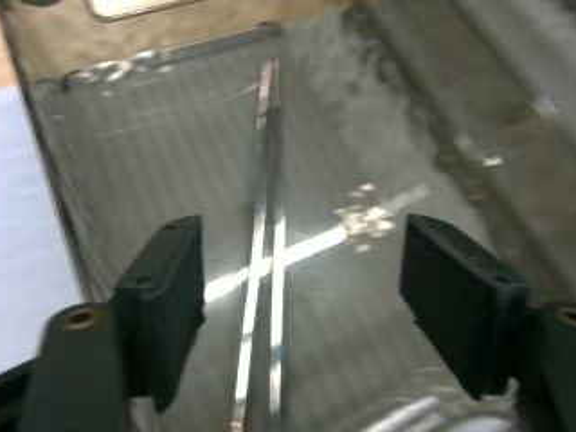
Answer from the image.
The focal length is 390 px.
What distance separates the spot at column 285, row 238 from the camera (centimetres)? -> 21.2 cm
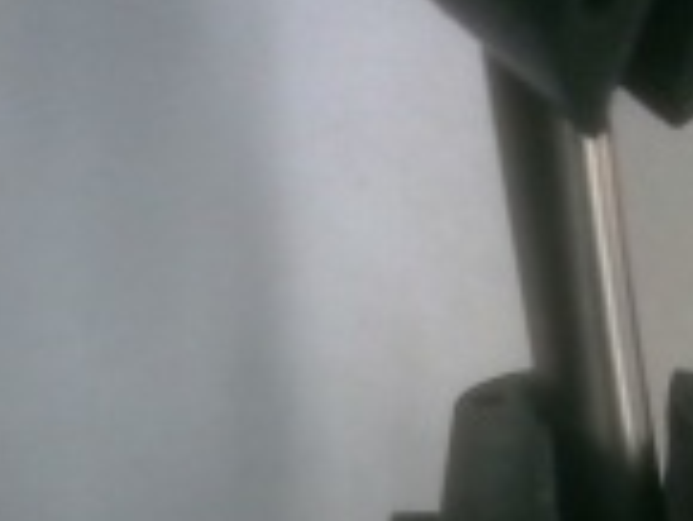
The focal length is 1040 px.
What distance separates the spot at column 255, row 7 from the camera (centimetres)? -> 16.6 cm
